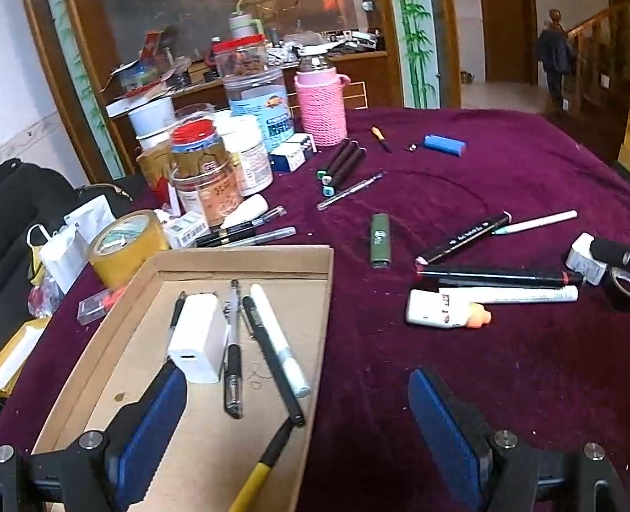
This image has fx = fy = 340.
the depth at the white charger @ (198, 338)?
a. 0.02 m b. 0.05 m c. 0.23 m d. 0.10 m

c. 0.23 m

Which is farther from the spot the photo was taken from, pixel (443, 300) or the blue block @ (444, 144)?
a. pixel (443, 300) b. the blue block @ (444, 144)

b. the blue block @ (444, 144)

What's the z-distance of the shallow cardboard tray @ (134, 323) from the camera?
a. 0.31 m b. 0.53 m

a. 0.31 m

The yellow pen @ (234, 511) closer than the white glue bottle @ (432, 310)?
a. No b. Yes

b. Yes

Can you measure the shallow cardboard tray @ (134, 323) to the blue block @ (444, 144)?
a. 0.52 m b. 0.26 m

a. 0.52 m

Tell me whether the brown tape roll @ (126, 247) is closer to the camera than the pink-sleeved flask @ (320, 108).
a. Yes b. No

a. Yes

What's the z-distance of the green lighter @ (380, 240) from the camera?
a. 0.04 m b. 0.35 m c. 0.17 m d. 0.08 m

b. 0.35 m

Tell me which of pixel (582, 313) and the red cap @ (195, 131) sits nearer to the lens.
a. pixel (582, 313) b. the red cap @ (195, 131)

a. pixel (582, 313)

